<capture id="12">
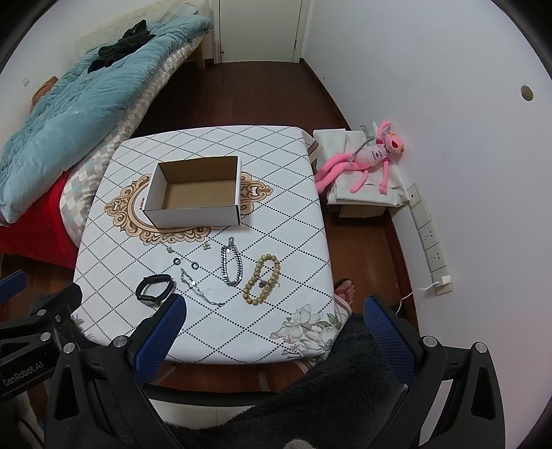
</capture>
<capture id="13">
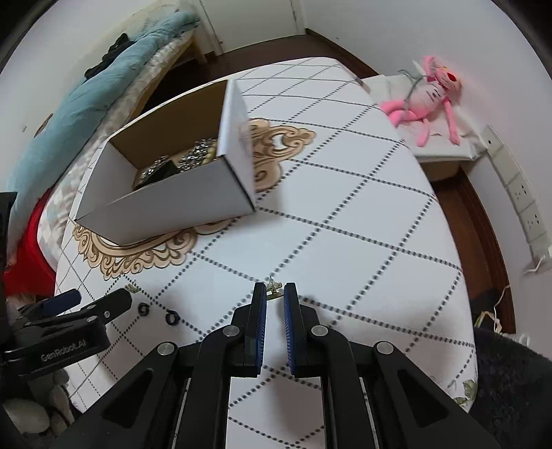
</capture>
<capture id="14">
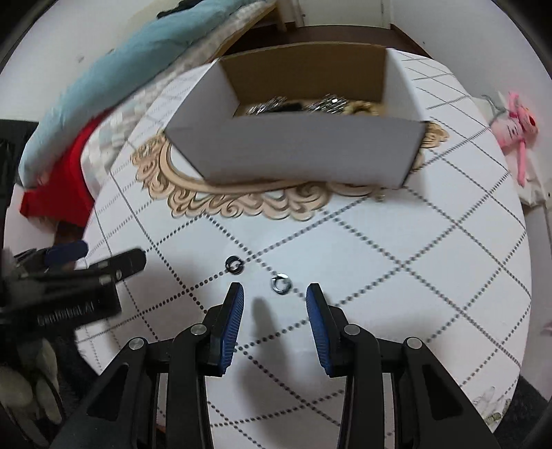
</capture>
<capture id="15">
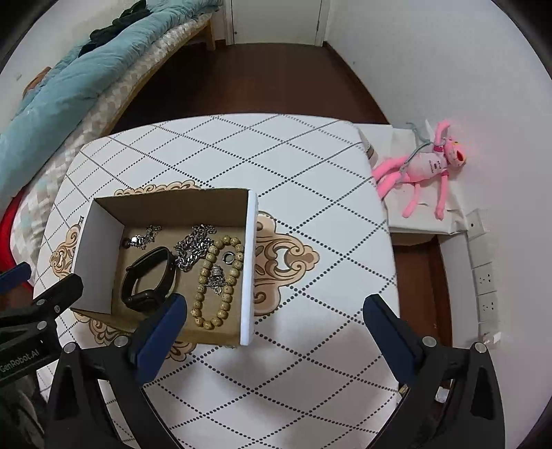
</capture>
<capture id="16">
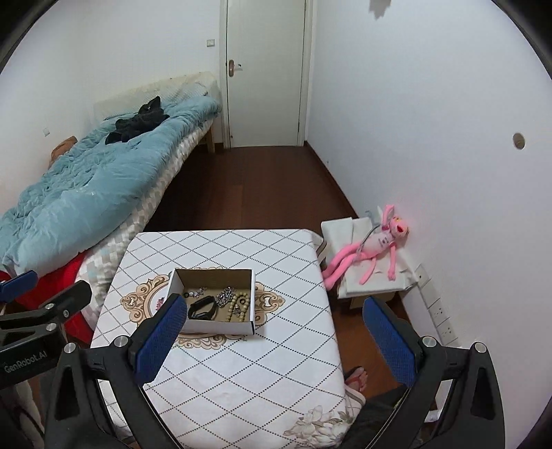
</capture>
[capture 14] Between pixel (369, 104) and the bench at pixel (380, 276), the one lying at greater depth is pixel (369, 104).
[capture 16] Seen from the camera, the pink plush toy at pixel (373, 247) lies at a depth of 84.6 centimeters.
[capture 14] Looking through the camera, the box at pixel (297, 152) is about 13.2 centimeters away.
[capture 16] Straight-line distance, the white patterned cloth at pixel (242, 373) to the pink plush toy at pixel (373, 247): 73.4 centimeters.
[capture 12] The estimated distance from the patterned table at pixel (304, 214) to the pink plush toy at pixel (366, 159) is 56.4 centimeters.
